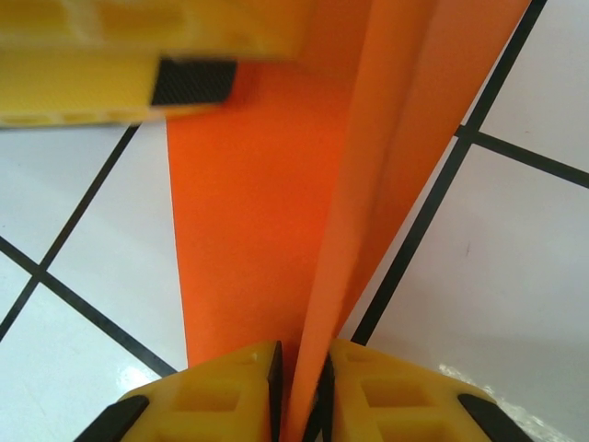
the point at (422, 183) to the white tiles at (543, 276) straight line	0.037 m
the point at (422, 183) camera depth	0.101 m
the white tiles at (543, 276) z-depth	0.089 m
